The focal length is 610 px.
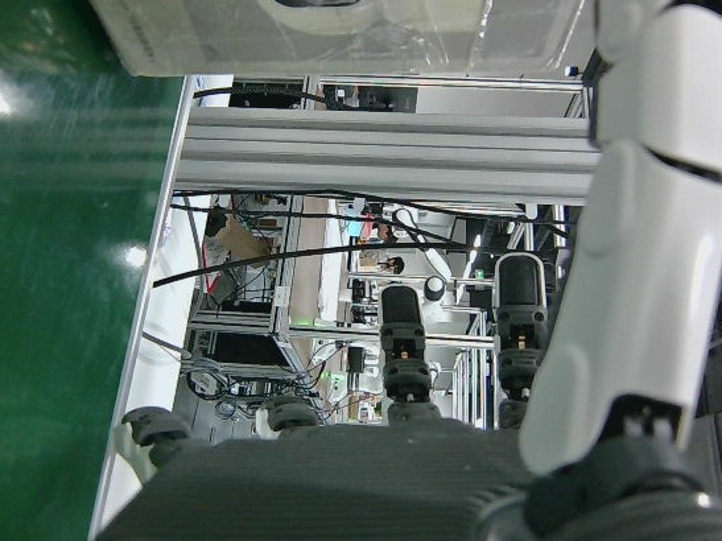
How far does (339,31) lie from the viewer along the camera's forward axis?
0.219 m

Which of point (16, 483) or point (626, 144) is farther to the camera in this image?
point (16, 483)

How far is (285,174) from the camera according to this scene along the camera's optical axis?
0.461 metres

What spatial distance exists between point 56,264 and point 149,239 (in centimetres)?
9.0

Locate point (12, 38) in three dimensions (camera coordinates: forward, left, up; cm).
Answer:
(16.3, 9.5, 6.3)

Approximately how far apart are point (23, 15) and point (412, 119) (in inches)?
13.19

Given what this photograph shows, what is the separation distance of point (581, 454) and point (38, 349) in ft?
0.550

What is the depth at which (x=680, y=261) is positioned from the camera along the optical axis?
0.292ft

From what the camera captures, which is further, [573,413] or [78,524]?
[78,524]

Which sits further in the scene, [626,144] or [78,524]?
[78,524]

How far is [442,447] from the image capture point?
0.384 ft

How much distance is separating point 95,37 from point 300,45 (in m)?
0.073

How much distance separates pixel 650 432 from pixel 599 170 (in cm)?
4.9

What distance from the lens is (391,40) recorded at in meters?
0.223

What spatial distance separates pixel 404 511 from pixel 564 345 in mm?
38

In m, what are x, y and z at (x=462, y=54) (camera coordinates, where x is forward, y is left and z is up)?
(0.230, -0.038, 0.081)

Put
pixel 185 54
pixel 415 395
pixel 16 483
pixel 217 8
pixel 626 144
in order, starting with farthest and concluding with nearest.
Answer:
pixel 415 395
pixel 185 54
pixel 217 8
pixel 16 483
pixel 626 144

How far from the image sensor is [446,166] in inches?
18.10

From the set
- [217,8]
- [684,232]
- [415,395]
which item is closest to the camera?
[684,232]

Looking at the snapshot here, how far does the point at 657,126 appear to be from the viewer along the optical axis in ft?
0.347

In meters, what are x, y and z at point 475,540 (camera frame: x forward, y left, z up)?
(0.093, -0.017, -0.040)

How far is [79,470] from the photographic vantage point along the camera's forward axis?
230 mm

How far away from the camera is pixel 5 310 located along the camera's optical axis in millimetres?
171
